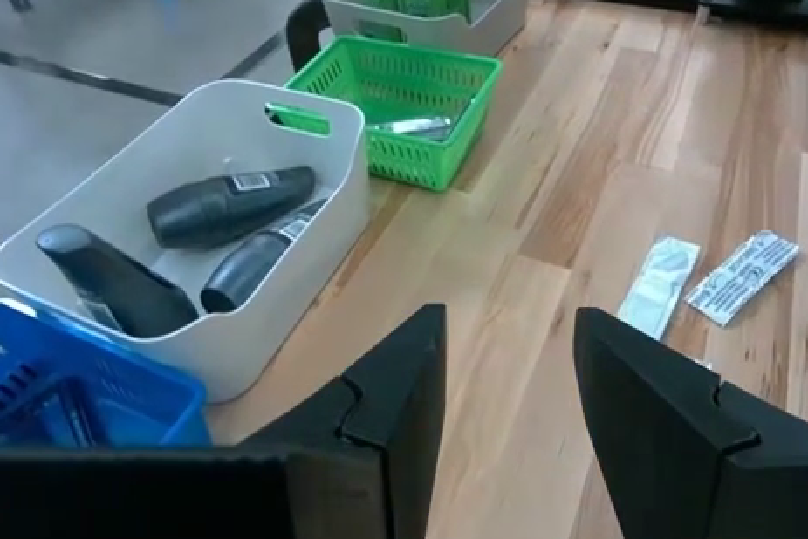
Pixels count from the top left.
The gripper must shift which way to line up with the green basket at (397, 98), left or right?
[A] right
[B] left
B

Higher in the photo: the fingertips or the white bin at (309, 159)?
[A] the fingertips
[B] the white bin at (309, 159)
B

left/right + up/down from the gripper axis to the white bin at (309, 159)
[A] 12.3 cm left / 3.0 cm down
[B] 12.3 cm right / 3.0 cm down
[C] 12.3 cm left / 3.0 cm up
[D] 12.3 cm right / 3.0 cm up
A

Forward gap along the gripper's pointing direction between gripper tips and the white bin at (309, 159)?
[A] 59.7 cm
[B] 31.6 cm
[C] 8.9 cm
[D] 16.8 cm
B

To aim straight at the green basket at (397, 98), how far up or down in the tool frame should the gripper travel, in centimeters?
0.4 cm up.

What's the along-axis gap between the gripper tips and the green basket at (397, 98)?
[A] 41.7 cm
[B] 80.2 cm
A

